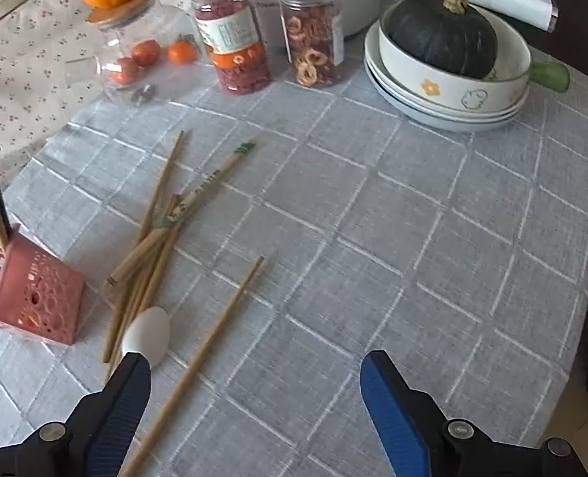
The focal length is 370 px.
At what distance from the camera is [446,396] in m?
0.222

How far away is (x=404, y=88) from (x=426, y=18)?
69 millimetres

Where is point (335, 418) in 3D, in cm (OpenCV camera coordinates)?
(3.0, 12.0, 22.6)

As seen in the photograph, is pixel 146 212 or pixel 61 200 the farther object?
pixel 61 200

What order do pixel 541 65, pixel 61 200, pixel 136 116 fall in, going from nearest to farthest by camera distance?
1. pixel 541 65
2. pixel 61 200
3. pixel 136 116

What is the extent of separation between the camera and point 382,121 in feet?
1.098

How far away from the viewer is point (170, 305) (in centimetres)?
27.7

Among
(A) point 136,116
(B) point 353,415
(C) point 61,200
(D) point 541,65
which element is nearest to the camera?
(B) point 353,415

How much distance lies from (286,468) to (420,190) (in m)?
0.237

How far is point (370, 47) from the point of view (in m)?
0.326

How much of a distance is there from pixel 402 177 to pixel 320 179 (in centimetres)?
7.0

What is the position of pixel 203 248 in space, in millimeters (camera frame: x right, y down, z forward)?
(-74, 8, 296)

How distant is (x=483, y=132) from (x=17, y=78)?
0.710m

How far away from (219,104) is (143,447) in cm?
33.6

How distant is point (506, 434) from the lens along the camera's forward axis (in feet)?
0.660

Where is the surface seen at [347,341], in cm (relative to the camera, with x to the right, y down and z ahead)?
(3.9, 7.1, 25.0)

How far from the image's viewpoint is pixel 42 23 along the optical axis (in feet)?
1.375

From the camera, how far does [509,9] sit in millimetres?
285

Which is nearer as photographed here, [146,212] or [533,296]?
[533,296]

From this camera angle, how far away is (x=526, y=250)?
26.0 cm

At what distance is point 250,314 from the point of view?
266 millimetres

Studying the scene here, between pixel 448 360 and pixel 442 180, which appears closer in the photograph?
pixel 448 360

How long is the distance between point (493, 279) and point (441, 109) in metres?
0.146
